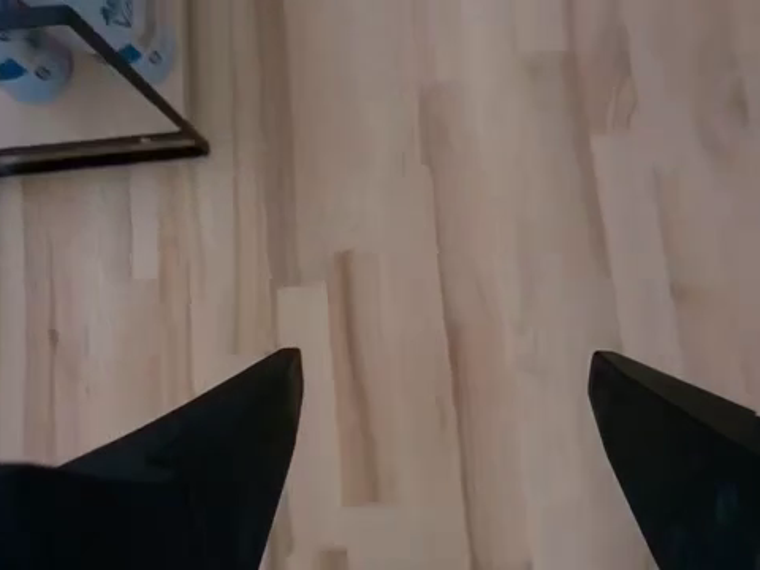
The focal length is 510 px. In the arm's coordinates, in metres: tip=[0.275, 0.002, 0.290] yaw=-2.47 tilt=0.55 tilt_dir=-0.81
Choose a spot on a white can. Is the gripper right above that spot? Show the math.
White can: at (18, 57)
Going straight down, the gripper lands at: (447, 391)
Gap right in the picture ≈ -0.296 m
Gap up in the picture ≈ 0.227 m
Picture right, in the arm's axes = (cos(yaw), sin(yaw)) = (cos(-2.47), sin(-2.47)) = (-0.783, -0.622)
Picture up, in the arm's axes = (-sin(yaw), cos(yaw)) = (0.622, -0.783)
Move = gap right × picture right + gap up × picture up = -0.296 × (-0.783, -0.622) + 0.227 × (0.622, -0.783) = (0.373, 0.006) m
New position = tip + move = (0.275, 0.002) + (0.373, 0.006) = (0.648, 0.008) m
Length of the move = √(0.373² + 0.006²) = 0.373 m
Lined up (within 0.02 m)? 0.373 ≥ 0.02, so no
